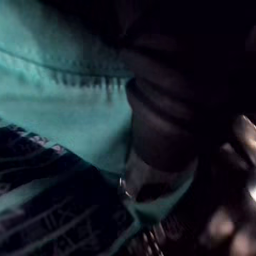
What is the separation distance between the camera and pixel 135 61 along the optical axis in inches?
2.30

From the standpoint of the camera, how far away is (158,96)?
61 mm

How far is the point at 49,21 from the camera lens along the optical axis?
70 millimetres

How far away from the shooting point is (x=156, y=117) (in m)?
0.06

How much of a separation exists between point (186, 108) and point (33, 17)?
0.07 metres

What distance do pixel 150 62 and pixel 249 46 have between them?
1.13 inches

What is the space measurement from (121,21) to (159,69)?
0.070 feet

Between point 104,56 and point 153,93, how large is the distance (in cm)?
2.7

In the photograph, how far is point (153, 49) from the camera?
2.18 inches

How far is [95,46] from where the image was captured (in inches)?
2.76

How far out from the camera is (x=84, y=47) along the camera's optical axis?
70mm

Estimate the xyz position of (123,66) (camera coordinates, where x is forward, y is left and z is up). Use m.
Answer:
(0.069, 0.002, 0.026)

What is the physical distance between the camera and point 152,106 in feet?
0.21

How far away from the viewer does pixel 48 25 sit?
71 mm

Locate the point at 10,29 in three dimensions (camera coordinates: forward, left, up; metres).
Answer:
(0.073, 0.052, 0.044)

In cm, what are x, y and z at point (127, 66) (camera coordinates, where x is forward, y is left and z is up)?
(6.2, 0.0, 2.3)
